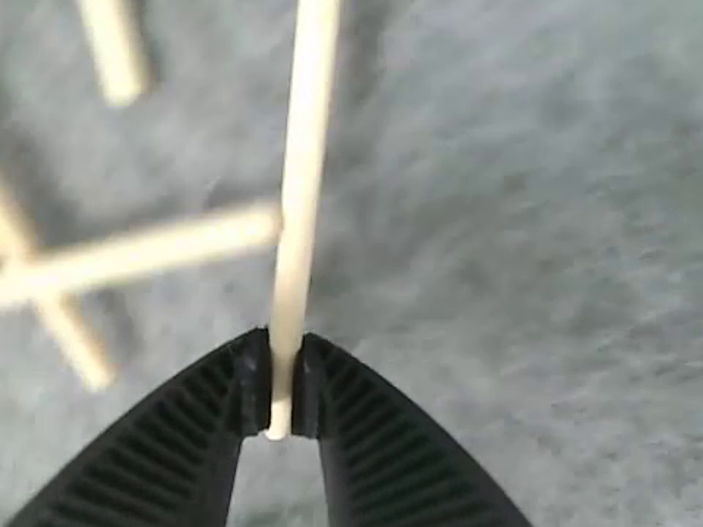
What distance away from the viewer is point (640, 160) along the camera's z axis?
110 millimetres

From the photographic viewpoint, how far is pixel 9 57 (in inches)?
4.11

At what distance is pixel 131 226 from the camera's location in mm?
119

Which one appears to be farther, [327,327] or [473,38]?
[327,327]

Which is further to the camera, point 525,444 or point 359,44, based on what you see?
point 525,444

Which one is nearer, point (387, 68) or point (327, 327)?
point (387, 68)

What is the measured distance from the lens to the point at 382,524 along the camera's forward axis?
0.280 ft

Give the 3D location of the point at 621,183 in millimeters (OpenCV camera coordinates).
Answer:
(45, -13, 112)

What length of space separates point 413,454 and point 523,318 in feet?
0.138

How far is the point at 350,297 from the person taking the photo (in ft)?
0.411

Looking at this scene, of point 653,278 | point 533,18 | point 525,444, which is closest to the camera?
point 533,18

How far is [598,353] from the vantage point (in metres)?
0.129

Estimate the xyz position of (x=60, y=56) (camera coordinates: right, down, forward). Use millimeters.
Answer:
(-47, -33, 104)

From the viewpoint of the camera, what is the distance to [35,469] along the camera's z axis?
0.501 ft

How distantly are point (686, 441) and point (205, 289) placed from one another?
10.3cm

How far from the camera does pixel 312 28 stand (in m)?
0.094

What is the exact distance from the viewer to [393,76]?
0.342 ft

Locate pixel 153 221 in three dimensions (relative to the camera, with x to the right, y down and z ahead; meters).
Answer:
(-0.036, -0.008, 0.118)

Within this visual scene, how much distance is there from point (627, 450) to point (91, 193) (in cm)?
11.9

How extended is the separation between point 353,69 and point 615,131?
43 mm

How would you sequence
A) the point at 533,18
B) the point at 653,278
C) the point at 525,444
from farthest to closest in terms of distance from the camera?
the point at 525,444, the point at 653,278, the point at 533,18
